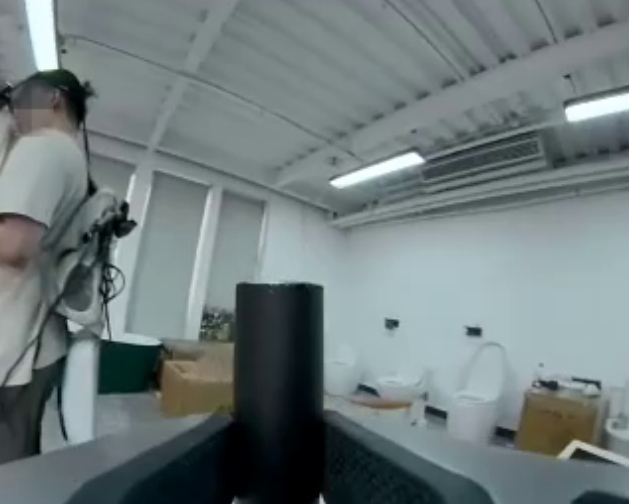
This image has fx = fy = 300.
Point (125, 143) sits 10.1ft from the camera.
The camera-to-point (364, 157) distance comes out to 11.0ft.
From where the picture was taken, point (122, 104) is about 8.5ft away.
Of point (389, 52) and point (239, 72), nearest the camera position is point (389, 52).
